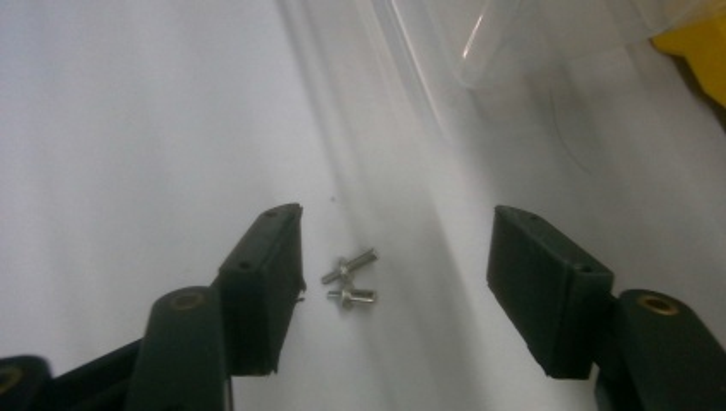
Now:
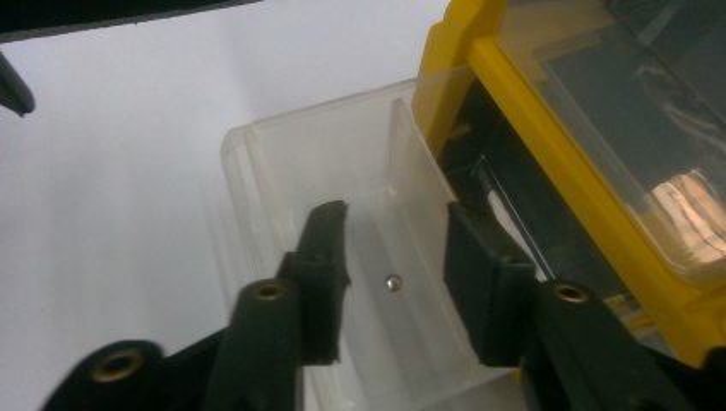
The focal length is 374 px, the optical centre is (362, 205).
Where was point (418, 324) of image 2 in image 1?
[549, 22]
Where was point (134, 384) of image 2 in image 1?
on the gripper
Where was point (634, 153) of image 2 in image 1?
out of view
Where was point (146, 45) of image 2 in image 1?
out of view
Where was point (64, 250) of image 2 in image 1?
out of view
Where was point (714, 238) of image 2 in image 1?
out of view
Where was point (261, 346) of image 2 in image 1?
on the gripper
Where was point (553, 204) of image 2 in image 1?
out of view
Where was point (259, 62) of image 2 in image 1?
out of view
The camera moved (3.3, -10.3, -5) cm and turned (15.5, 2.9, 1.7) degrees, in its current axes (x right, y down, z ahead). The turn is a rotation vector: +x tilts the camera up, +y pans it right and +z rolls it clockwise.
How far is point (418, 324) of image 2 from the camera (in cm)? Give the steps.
Same point in image 1: (549, 22)
Lens distortion: small
With the camera's turn undone = (549, 22) rotated by (-15.5, -2.9, -1.7) degrees = (507, 133)
Shift in y = 133 - 324 = -191 px
Pixels from centre = 133 - 205 = -72 px
Depth = (focal length * move down - pixels from centre * move ahead) / shift = (374 * (-10.3) - (-72) * (-5)) / (-191) = (-3852.2 - 360) / (-191) = -4212.2 / (-191) = 22.1 cm
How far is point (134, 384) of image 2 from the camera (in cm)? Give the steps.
Same point in image 1: it moves with the camera, so can't triangulate
Estimated depth: about 5.5 cm
